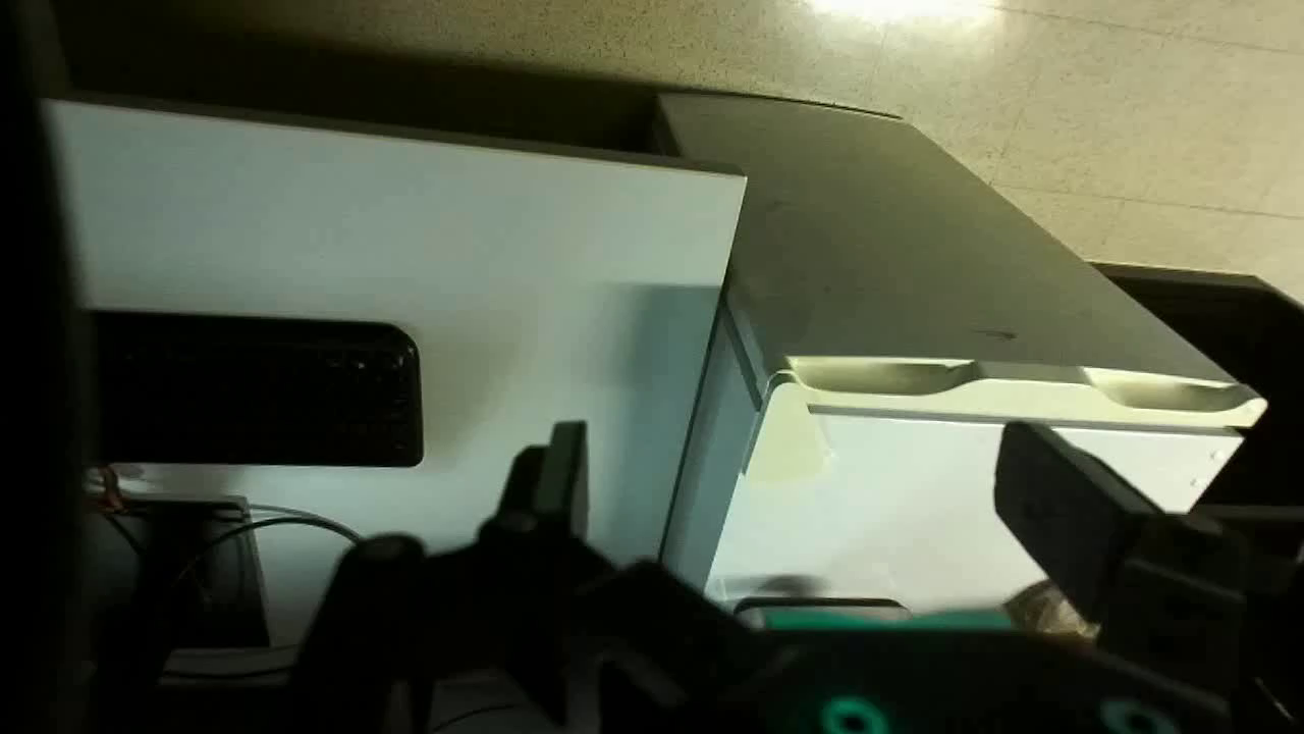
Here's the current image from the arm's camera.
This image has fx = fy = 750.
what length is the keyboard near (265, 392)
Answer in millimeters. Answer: 310 millimeters.
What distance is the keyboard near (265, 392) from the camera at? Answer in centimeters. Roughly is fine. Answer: 75 centimeters.
